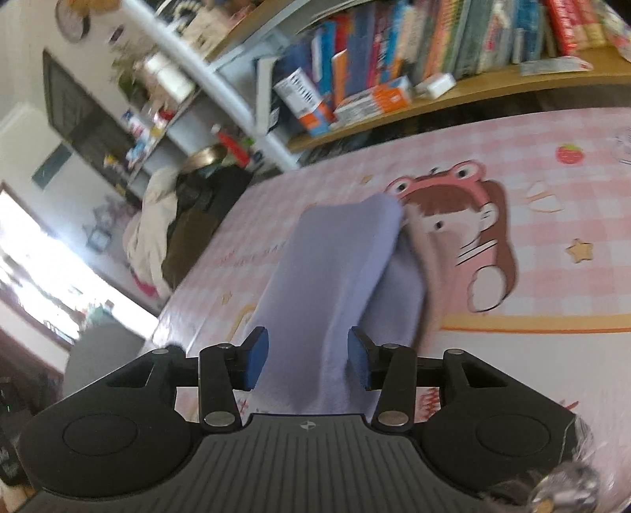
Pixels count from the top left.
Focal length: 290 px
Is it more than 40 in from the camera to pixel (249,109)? no
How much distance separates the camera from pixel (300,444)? I'd say 1.9 in.
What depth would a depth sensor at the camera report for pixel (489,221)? That's 9.9 in.
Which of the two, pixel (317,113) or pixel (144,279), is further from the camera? Pixel (144,279).
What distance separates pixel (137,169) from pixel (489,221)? ~56.0 in
